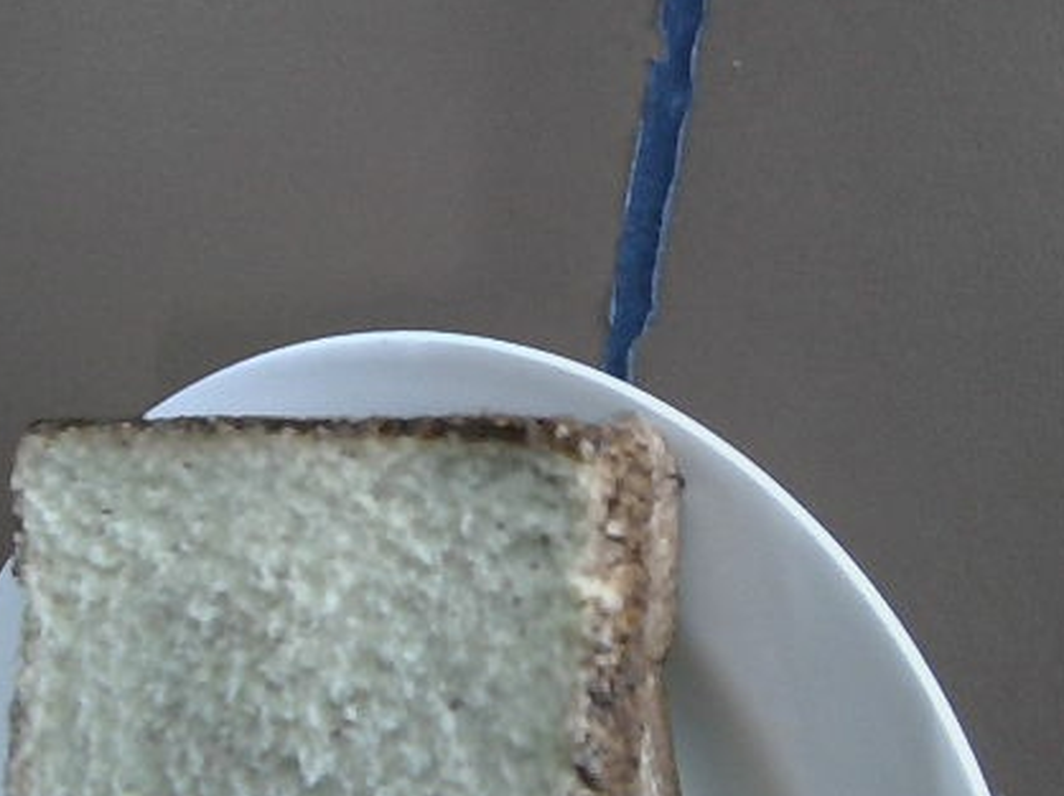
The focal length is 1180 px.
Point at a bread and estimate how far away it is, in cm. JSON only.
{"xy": [337, 708], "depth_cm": 16.2}
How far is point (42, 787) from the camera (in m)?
0.184
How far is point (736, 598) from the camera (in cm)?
18.2
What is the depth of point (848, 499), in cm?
20.1
